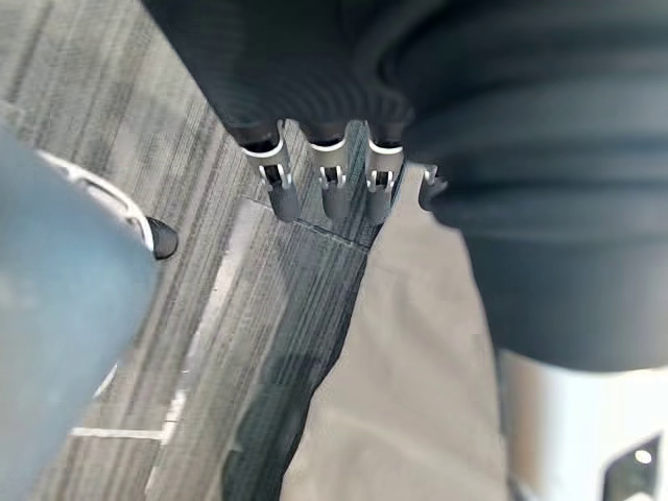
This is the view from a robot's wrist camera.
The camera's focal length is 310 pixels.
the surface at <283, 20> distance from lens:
5 centimeters
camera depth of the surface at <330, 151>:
14 centimeters
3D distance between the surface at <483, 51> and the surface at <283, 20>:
3 centimeters
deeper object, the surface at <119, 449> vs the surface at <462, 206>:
the surface at <119, 449>
